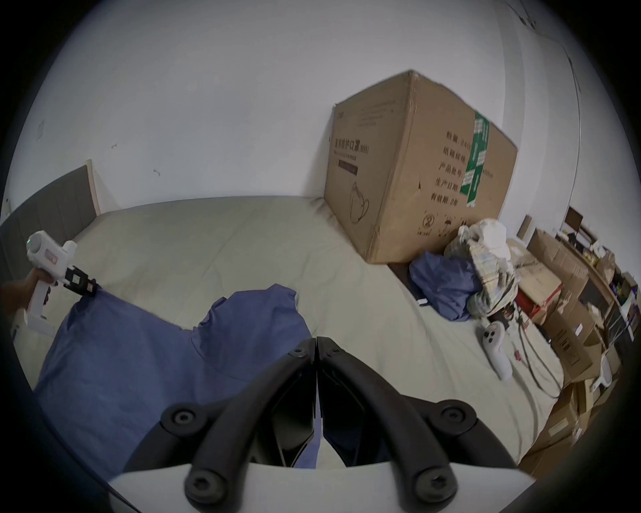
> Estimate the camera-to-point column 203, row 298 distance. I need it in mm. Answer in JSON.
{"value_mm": 322}
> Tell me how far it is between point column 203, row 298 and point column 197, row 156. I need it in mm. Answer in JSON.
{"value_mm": 795}
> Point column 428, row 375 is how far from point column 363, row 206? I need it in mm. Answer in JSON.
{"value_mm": 446}
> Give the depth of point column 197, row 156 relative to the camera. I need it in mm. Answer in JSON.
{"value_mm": 720}
